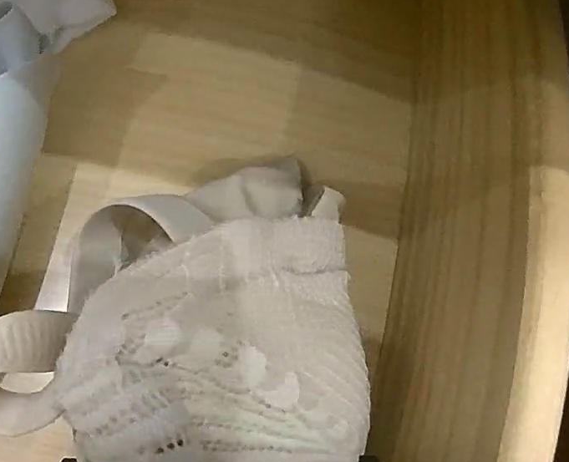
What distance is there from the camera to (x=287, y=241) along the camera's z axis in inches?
4.08

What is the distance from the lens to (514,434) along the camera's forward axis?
8.8cm

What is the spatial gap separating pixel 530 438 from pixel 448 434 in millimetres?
26

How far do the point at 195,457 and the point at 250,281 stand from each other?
0.112ft

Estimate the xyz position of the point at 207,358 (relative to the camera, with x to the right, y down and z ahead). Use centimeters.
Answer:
(-1.3, 2.2, 8.3)

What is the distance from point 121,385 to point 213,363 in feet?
0.06

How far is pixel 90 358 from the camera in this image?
3.35 inches

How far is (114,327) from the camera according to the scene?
0.09 metres

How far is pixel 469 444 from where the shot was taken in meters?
0.10

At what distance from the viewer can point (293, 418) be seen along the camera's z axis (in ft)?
0.29

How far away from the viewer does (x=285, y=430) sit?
0.282ft

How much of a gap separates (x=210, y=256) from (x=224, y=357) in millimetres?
21

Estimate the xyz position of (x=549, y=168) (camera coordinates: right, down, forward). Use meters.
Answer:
(0.059, -0.017, 0.102)

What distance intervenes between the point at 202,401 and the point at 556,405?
70 mm

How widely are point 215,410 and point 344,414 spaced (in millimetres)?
26

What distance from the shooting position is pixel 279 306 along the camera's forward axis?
96 mm

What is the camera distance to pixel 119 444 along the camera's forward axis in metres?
0.08

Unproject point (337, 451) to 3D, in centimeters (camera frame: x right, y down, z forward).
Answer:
(1.1, 4.1, 9.0)
